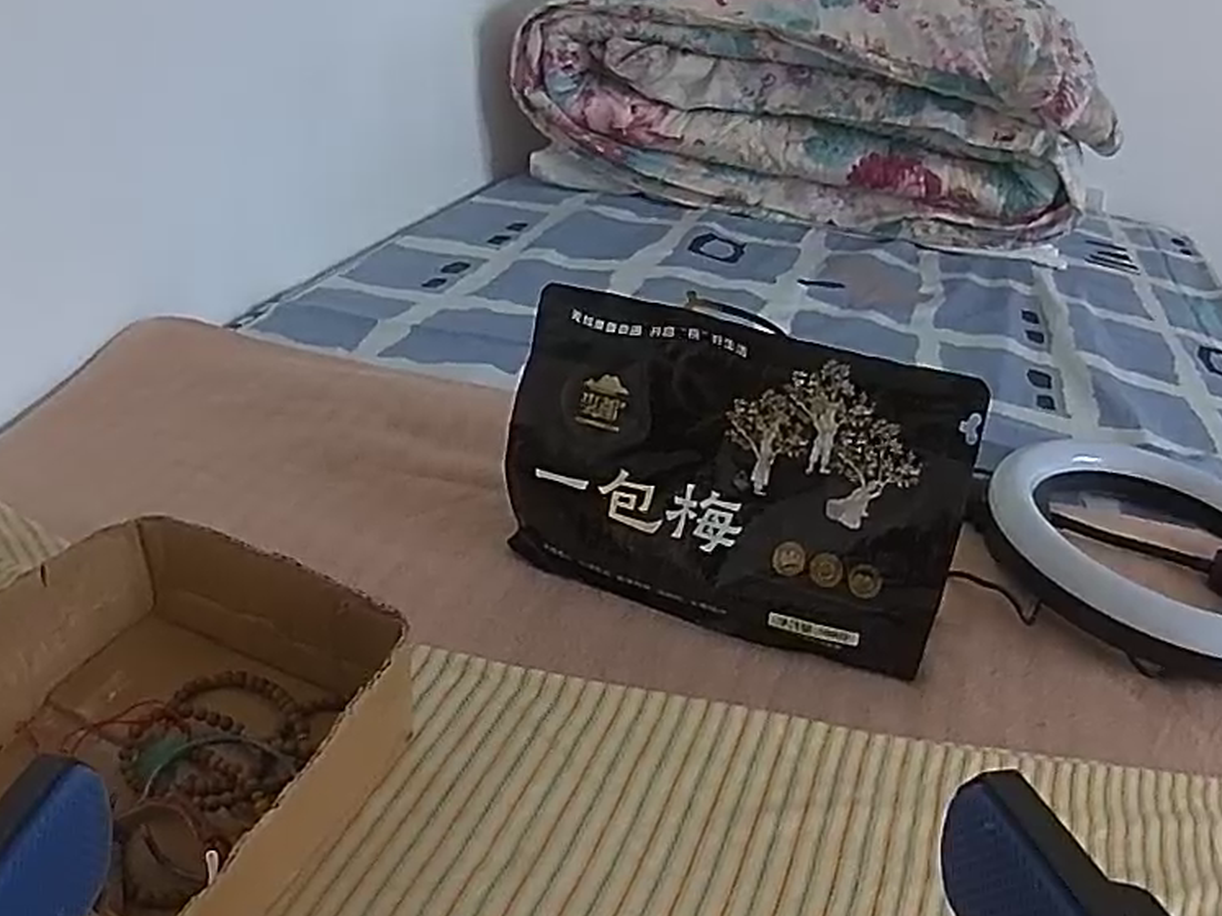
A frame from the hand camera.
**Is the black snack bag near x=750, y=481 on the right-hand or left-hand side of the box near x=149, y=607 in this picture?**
Right.

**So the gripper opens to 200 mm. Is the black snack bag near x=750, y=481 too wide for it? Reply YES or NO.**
NO.

